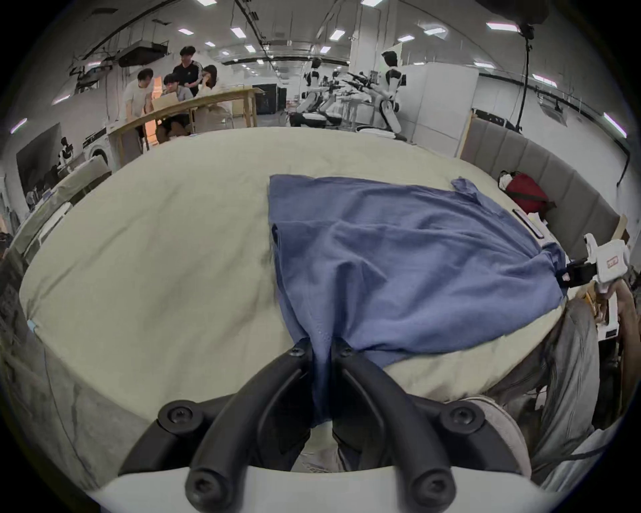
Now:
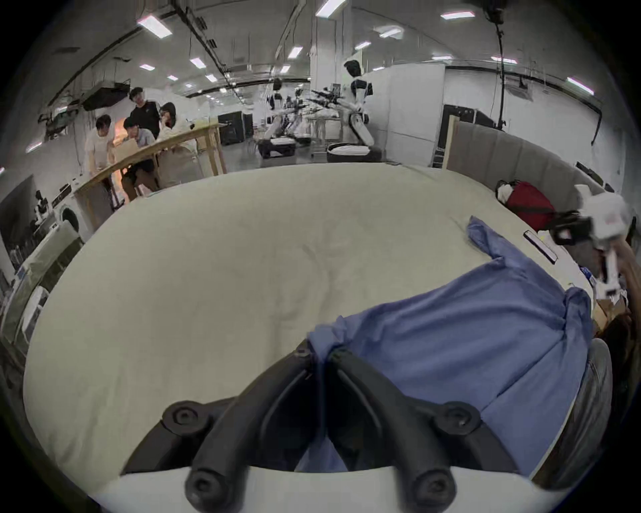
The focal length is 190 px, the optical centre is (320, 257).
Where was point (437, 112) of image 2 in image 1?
[465, 113]
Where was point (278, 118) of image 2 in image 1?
[312, 94]
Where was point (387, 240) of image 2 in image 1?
[382, 166]
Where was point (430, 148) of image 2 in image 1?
[454, 145]
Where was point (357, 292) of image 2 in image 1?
[354, 175]
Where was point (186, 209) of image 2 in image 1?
[233, 140]
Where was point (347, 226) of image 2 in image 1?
[355, 156]
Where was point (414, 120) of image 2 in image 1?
[442, 117]
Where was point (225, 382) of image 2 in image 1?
[260, 190]
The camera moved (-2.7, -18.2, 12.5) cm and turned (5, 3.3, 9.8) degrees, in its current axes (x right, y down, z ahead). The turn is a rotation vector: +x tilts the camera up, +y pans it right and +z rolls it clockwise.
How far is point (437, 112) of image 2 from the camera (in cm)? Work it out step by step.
Match in image 1: (465, 113)
Lens distortion: too large to triangulate
Estimated depth ≈ 172.9 cm
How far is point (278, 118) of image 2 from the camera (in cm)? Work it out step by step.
Match in image 1: (312, 94)
Lens distortion: too large to triangulate
Estimated depth ≈ 283.8 cm
